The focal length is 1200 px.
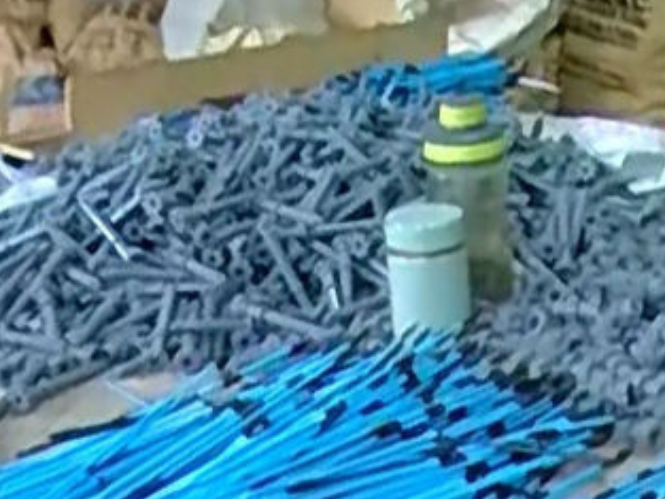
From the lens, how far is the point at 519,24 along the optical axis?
2.607m

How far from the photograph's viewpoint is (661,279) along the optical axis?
0.979 m

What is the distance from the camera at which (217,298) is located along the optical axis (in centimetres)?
105.6

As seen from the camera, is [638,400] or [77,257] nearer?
[638,400]

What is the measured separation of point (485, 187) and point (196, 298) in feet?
0.899

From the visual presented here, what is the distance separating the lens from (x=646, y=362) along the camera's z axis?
87.1 cm

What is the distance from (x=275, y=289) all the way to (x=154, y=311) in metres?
0.106

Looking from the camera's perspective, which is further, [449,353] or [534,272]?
[534,272]

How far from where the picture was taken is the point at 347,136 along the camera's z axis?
1.201 m

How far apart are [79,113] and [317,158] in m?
0.572

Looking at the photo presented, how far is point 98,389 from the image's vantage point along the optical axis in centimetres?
99.6

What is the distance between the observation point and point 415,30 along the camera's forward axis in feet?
8.714

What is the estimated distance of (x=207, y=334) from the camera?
1.014 m

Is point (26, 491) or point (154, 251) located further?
point (154, 251)

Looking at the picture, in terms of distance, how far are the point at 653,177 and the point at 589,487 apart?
0.624 meters

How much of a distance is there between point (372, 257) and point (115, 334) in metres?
0.230

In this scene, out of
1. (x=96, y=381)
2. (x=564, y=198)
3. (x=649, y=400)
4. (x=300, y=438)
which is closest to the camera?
(x=300, y=438)

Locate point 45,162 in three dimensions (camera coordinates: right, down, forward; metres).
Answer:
(-0.318, -0.097, 1.366)

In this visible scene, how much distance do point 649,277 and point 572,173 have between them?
0.235 metres

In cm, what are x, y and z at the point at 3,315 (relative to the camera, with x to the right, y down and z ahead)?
(-29.0, 5.8, 108.8)

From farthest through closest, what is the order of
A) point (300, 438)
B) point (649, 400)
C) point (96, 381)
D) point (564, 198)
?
point (564, 198) > point (96, 381) > point (649, 400) > point (300, 438)

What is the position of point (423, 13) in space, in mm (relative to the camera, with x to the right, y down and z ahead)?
(207, -533, 2713)

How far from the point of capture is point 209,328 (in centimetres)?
102.6
